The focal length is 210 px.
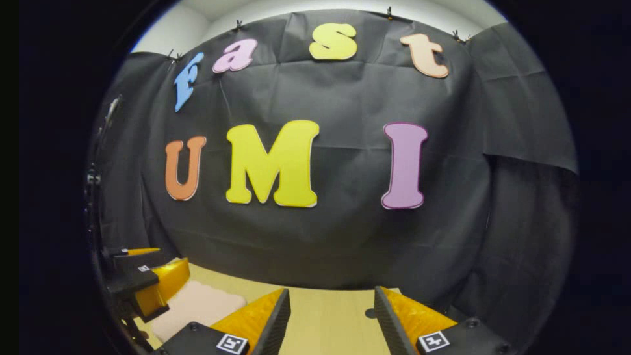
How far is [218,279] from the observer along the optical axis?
781 mm

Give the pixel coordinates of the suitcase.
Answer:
(201, 306)

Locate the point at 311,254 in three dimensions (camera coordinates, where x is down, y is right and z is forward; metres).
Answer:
(0.326, -0.016, 0.757)

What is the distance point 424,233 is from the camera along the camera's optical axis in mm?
714

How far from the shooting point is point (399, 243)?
28.44 inches

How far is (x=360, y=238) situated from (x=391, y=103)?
570mm

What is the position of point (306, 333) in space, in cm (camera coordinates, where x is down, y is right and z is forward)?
(52.2, -3.6, 47.6)

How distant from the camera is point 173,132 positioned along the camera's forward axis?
2.769ft

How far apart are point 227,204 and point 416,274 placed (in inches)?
33.18

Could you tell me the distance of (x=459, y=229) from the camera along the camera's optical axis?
2.290ft

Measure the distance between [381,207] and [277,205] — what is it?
1.222ft

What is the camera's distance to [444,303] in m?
0.723

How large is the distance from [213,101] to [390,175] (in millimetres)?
803

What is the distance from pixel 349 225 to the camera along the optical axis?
72.5cm

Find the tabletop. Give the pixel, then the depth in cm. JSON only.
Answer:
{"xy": [334, 335], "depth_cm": 46.7}

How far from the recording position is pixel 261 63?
0.763m
